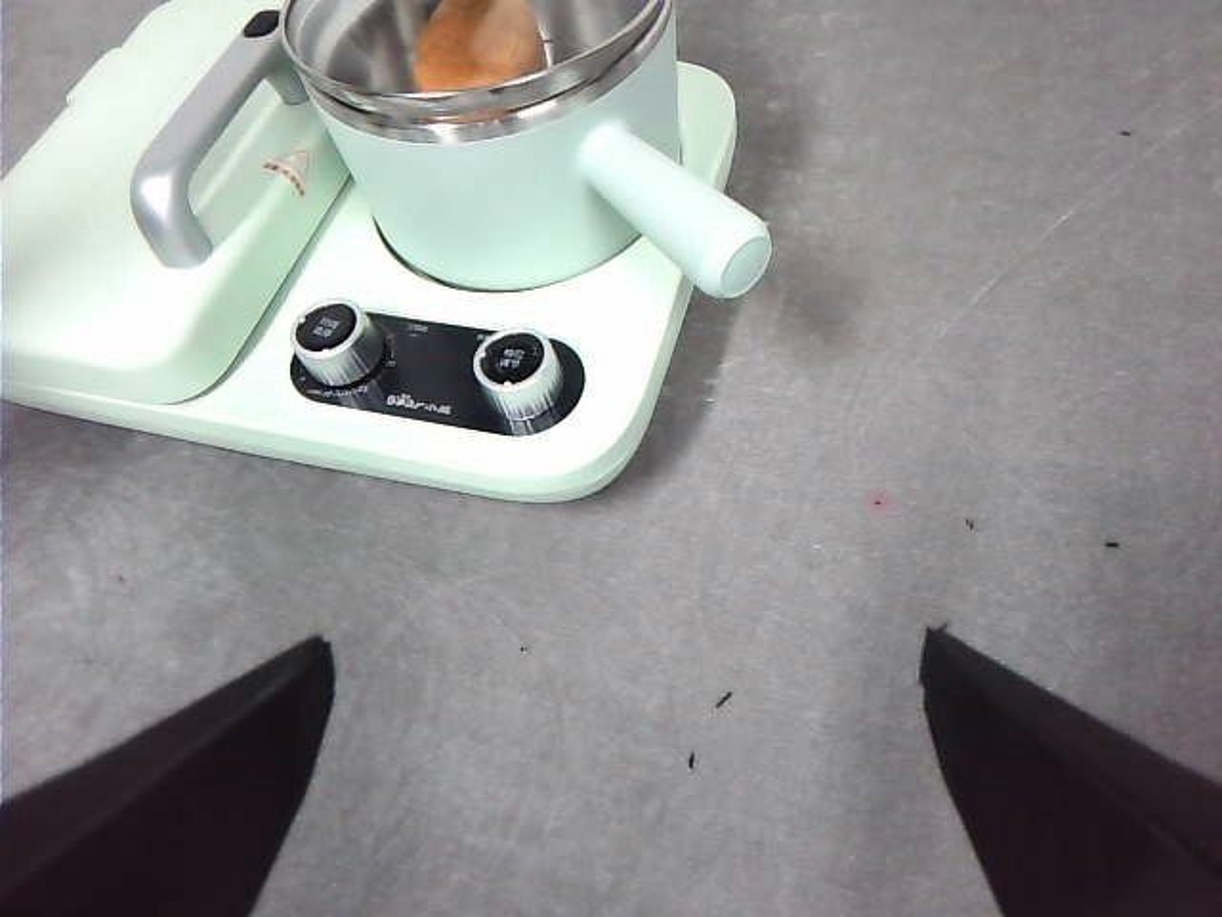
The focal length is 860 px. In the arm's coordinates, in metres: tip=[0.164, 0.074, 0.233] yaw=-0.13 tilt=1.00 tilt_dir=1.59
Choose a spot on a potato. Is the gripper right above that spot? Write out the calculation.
Potato: pixel (478, 42)
Spot straight below the gripper: (760, 898)
Offset right in the picture ~ -0.079 m
Offset up in the picture ~ 0.292 m
Picture right, in the arm's axes = (cos(yaw), sin(yaw)) = (cos(-0.13), sin(-0.13)) = (0.992, -0.130)
Picture up, in the arm's axes = (-sin(yaw), cos(yaw)) = (0.130, 0.992)
Move = offset right * picture right + offset up * picture up = -0.079 * (0.992, -0.130) + 0.292 * (0.130, 0.992) = (-0.040, 0.300) m
New position = tip + move = (0.164, 0.074) + (-0.040, 0.300) = (0.124, 0.374) m
Distance to move = sqrt((-0.040)**2 + 0.300**2) = 0.303 m
Lined up (within 0.02 m)? 0.303 >= 0.02, so no
